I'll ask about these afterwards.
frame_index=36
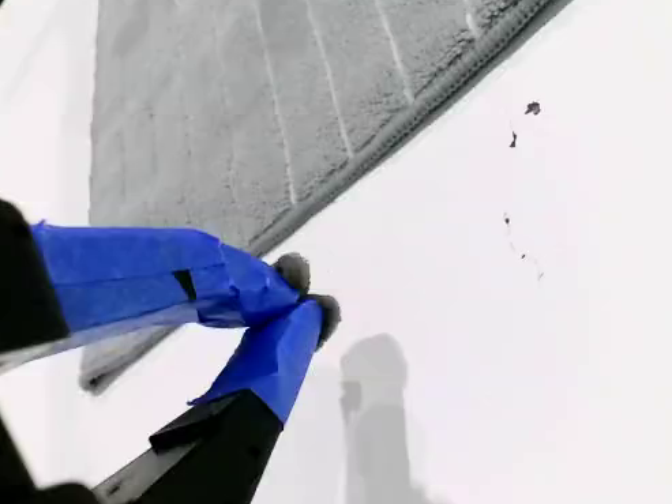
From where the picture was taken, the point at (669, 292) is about 0.107 m away.
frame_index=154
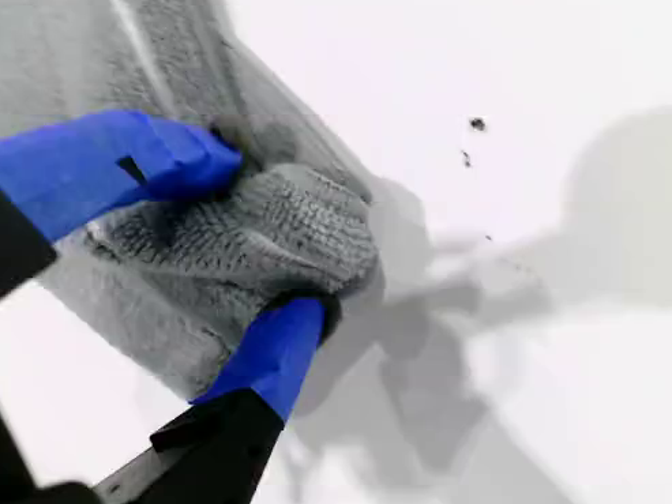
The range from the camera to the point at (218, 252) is 0.150 m.
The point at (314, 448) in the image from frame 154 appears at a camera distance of 0.200 m.
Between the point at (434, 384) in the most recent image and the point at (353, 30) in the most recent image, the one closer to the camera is the point at (353, 30) in the most recent image.
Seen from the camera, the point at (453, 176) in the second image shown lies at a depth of 0.149 m.
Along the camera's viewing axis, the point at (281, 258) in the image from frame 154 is 0.150 m out.
